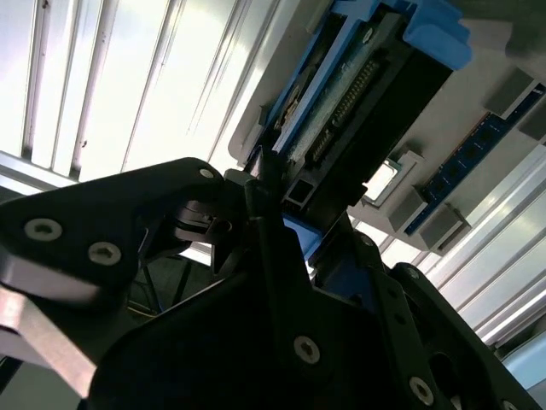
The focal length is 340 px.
From the lens, the surface at [143, 377] is about 55 mm away.
The surface at [183, 282] appears at a camera distance of 1380 mm.
The surface at [183, 282] and the surface at [396, 73] are 1389 mm apart.
